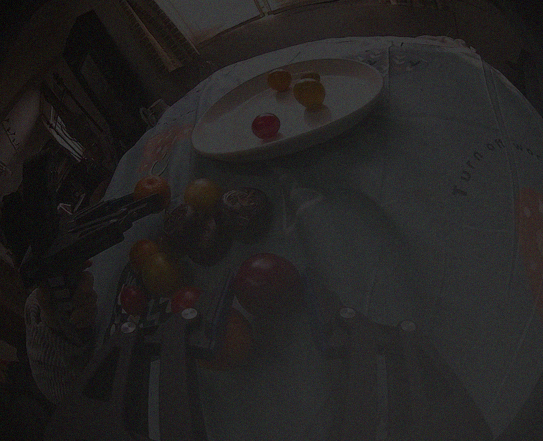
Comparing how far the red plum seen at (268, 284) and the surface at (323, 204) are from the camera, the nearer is the red plum seen at (268, 284).
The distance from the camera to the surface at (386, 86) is 187 millimetres.
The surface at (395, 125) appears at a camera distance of 156 millimetres.
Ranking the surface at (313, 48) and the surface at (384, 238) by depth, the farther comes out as the surface at (313, 48).
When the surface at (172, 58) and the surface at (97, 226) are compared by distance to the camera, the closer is the surface at (97, 226).
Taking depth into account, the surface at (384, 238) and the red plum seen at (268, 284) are 76 millimetres apart.
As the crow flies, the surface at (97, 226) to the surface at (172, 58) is 1219 millimetres.
